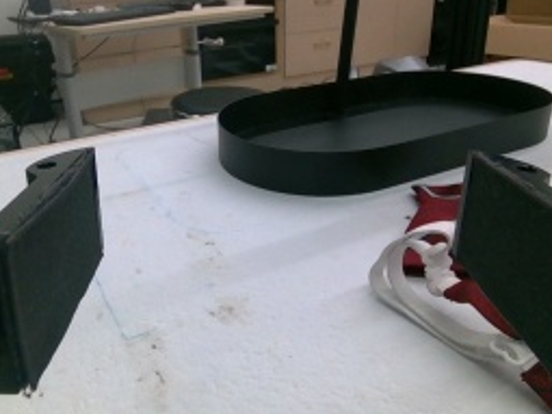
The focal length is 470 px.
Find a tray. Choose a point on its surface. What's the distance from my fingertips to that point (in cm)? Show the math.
Where the fingertips would meet: at (271, 185), depth ≈ 11.4 cm
Tray: at (340, 137), depth ≈ 39.9 cm
Ahead = object depth - fingertip depth = 39.9 - 11.4 = 28.5 cm
Right of the fingertips ≈ 8.3 cm
Down from the fingertips ≈ -2.1 cm
Total distance = √(ahead² + right² + down²) = √(28.5² + 8.3² + (-2.1)²) = 29.8 cm
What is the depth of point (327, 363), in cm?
17.3
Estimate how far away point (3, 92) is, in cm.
255.1
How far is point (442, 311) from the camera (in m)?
0.20
